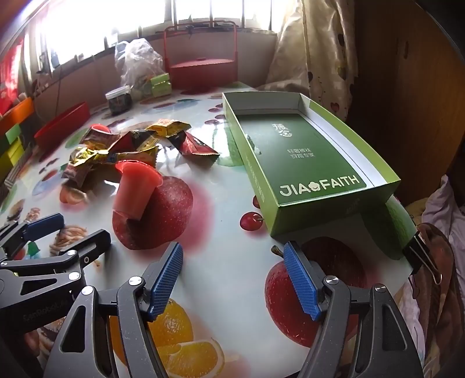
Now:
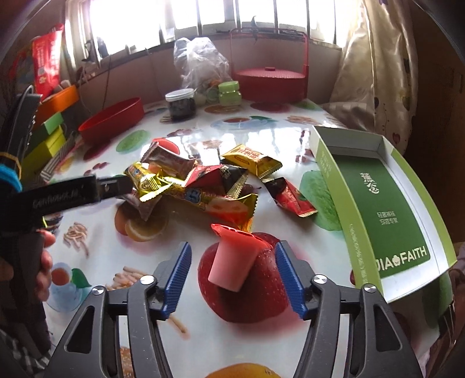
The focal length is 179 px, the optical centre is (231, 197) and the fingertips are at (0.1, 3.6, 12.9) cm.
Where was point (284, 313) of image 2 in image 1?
[180, 236]
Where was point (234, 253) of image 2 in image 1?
[129, 181]
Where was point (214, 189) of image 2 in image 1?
[128, 149]
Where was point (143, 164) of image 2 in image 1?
[81, 145]
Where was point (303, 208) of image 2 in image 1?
[201, 150]
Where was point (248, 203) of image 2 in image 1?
[153, 154]
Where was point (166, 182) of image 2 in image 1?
[94, 152]
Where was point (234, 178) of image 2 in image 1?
[143, 138]
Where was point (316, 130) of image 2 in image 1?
[225, 96]
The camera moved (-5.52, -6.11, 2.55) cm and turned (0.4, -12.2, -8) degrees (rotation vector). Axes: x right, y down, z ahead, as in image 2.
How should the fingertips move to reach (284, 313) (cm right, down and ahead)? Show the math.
Same point in image 1: (180, 236)
Lens distortion: too large to triangulate
Depth ≈ 11.3 cm
Right of the camera ≈ 4.1 cm
Down from the camera ≈ 8.9 cm
From the fingertips = (right, down, depth) - fingertips = (4.1, 8.9, 11.3) - (0.1, 3.6, 12.9) = (4.0, 5.3, -1.6) cm
Is that point where the fingertips would close? no
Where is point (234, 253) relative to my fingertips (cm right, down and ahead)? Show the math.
Same point in image 1: (129, 181)
Lens distortion: noticeable, but triangulation still works here
Corrected for the turn = (129, 181) rotated by (-0.4, 12.2, 8) degrees = (177, 173)
Parallax in y = 173 - 253 = -80 px
Pixels from centre = 173 - 197 = -24 px
Depth = (focal length × move down - pixels from centre × move ahead) / parallax = (179 × (-6.11) - (-24) × 2.55) / (-80) = (-1093.69 - (-61.2)) / (-80) = -1032.49 / (-80) = 12.9 cm
Right of the camera = (x - centre x) × depth / focal length = (234 - 231) × 12.9 / 179 = 0.2 cm
Down from the camera = (y - centre y) × depth / focal length = (253 - 197) × 12.9 / 179 = 4.0 cm
From the fingertips = (right, down, depth) - fingertips = (0.2, 4.0, 12.9) - (0.1, 3.6, 12.9) = (0.1, 0.4, 0.0) cm
Is that point where the fingertips would close? yes
